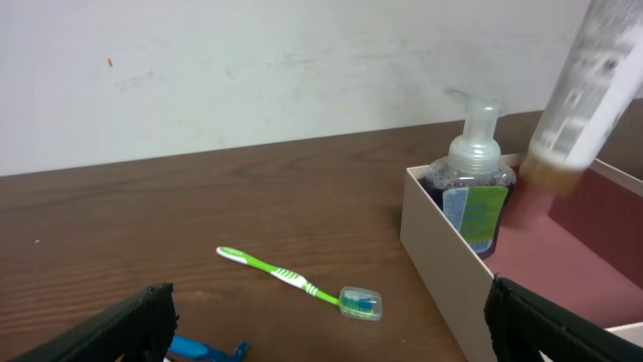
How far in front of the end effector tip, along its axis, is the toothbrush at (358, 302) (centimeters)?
Looks like 13.4 cm.
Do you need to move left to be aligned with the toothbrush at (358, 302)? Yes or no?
No.
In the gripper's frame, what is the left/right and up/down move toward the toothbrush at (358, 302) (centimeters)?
Go 3.0 cm to the right and 14.2 cm down.
